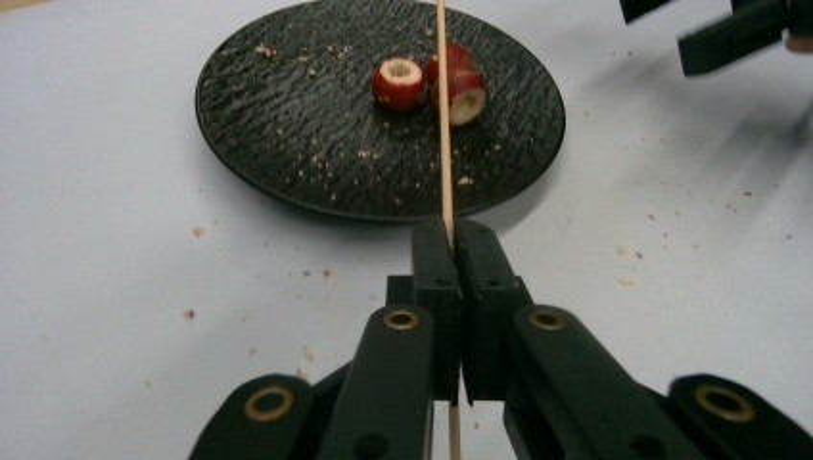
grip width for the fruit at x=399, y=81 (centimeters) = 3.0
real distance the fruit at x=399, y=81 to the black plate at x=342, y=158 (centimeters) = 5.7
